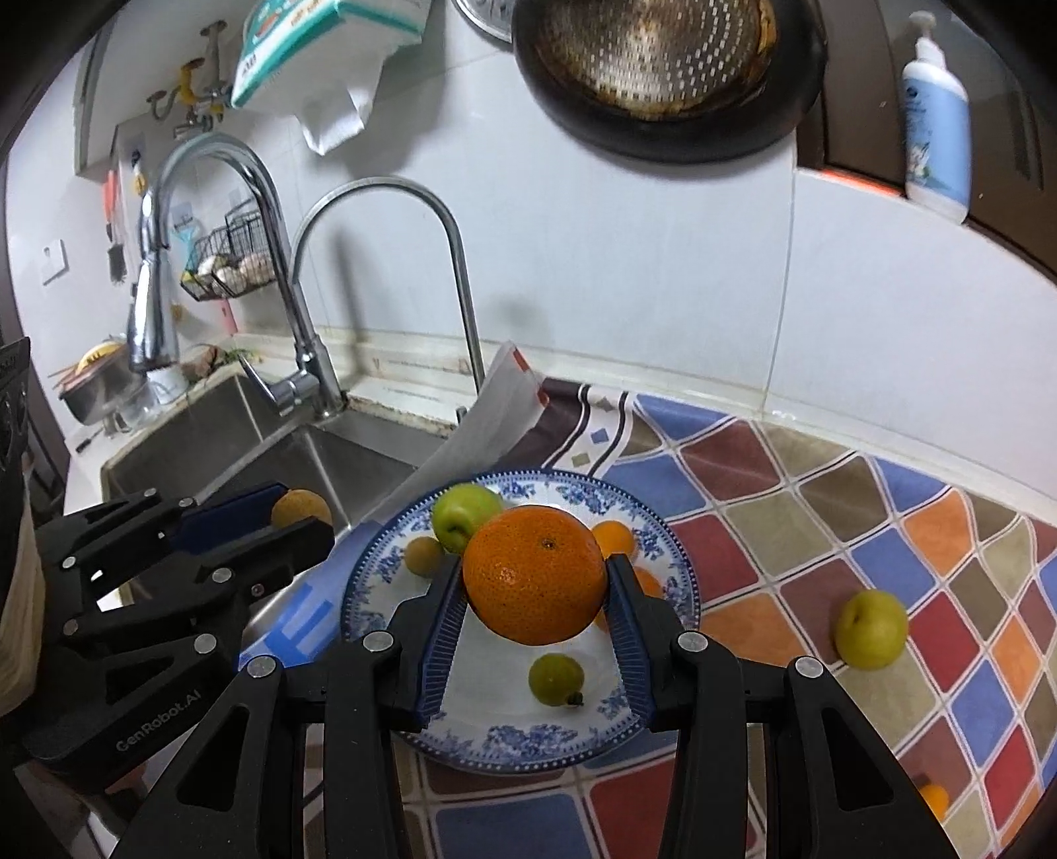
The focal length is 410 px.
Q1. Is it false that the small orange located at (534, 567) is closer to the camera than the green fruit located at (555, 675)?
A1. no

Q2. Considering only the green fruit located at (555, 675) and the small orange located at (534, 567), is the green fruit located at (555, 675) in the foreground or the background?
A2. the background

